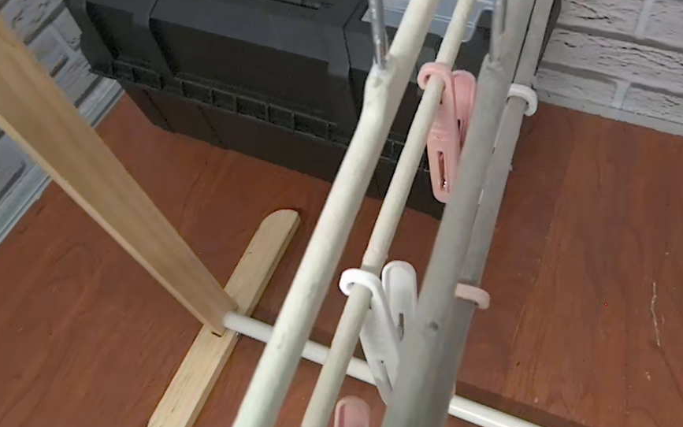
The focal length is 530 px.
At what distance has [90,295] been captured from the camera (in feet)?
1.72

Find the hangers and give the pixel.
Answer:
(443, 255)

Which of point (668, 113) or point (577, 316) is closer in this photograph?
point (577, 316)

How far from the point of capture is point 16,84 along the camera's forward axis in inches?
9.75

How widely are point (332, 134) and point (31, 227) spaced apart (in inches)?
13.60

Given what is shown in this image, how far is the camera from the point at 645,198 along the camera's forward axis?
1.533 ft

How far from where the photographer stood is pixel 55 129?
270mm

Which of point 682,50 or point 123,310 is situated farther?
point 123,310

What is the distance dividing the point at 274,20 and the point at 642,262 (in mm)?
357

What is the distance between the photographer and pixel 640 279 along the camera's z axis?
1.401ft

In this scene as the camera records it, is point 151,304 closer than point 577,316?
No

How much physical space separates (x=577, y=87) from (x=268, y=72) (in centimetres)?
30.7

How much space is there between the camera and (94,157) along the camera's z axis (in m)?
0.29

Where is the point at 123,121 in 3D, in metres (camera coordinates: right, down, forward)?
(-0.241, -0.096, 0.639)

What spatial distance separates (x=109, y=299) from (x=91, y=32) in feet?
0.73

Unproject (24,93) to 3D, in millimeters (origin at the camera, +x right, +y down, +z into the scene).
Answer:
(-136, -48, 251)

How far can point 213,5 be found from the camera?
1.404 feet

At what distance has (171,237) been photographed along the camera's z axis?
1.192 ft
